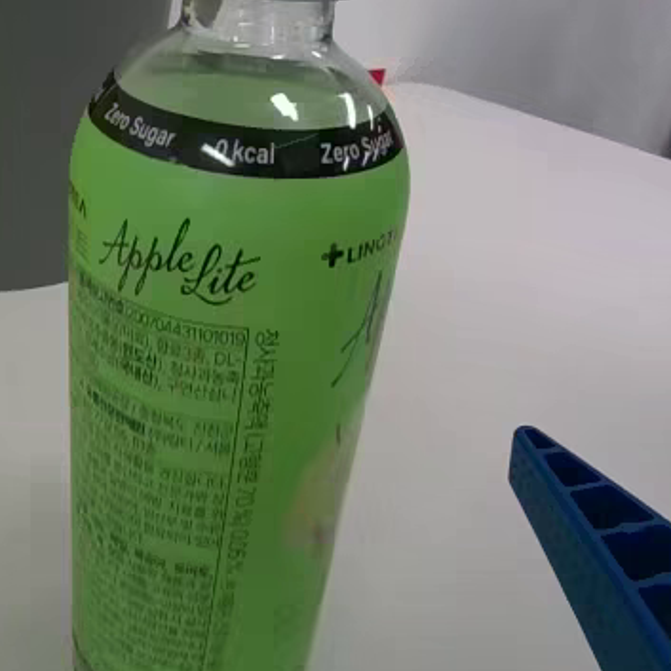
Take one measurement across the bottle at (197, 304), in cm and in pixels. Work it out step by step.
Physical size: about 5.8 cm
Edge pixels: (69, 304), (388, 304)
Size in pixels = 388 - 69 = 319 px
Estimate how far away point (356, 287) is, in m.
0.124
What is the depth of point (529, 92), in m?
1.002
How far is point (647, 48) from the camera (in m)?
1.171
